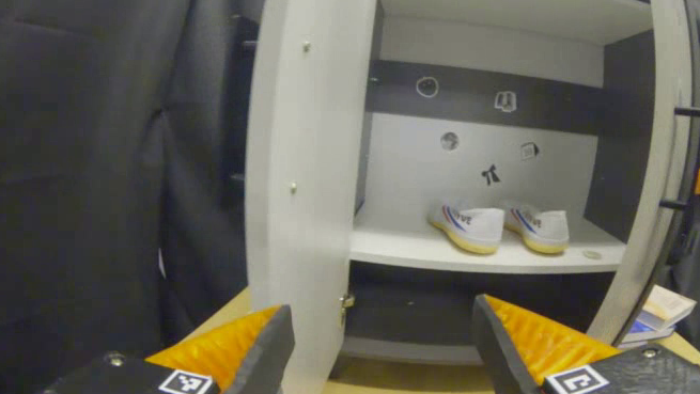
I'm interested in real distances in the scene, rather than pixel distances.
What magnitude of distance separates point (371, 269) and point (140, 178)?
0.804 metres

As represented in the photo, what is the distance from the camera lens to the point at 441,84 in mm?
686

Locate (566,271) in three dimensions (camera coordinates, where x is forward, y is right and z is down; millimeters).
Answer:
(474, 350, 158)

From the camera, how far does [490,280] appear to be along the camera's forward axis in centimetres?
79.1

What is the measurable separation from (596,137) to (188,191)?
48.89 inches

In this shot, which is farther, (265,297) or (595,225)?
(595,225)

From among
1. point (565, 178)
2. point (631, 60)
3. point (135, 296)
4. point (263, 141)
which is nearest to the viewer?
point (263, 141)

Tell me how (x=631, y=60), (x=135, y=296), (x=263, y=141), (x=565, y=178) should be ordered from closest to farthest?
1. (x=263, y=141)
2. (x=631, y=60)
3. (x=565, y=178)
4. (x=135, y=296)

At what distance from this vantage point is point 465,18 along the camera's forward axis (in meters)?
0.597

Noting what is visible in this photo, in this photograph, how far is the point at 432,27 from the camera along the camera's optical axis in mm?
646

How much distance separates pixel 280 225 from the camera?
0.709 ft

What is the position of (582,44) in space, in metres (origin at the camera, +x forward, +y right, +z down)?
(0.563, 0.526, -0.371)

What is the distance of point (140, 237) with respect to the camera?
1.006 metres

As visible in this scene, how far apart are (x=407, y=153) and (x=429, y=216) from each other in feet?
0.599

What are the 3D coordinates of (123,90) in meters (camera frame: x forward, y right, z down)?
(0.857, -0.729, -0.337)

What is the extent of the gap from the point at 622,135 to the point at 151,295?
1487 millimetres

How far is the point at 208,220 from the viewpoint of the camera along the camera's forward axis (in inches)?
44.89

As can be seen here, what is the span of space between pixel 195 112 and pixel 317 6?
1.013 m

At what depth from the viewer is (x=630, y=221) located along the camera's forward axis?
49.6 centimetres

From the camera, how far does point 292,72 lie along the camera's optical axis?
19.1 centimetres

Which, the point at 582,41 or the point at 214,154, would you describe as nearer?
the point at 582,41

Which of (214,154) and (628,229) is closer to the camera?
(628,229)

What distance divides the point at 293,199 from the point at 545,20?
0.632 m
